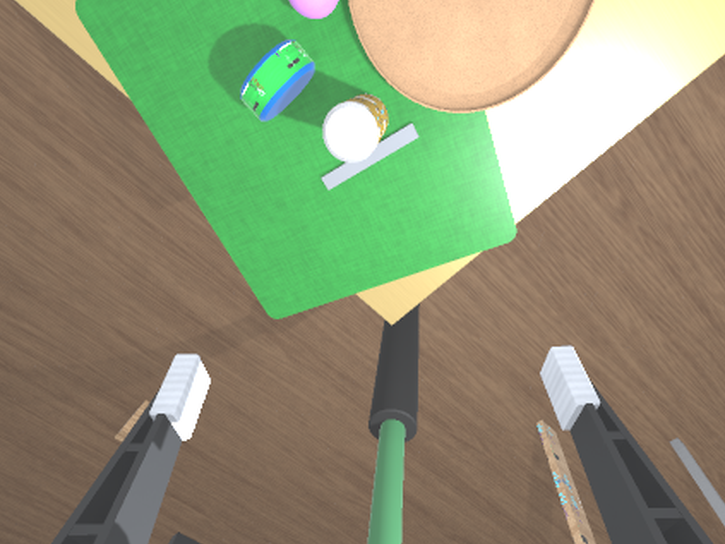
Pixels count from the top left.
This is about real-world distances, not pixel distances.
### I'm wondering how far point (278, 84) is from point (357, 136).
11 cm

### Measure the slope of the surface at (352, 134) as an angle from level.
0°

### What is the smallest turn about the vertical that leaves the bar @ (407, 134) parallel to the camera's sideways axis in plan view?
31°

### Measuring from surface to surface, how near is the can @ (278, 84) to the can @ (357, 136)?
5 cm

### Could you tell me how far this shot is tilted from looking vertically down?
27°

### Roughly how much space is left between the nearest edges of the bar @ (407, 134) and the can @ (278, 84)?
9 cm

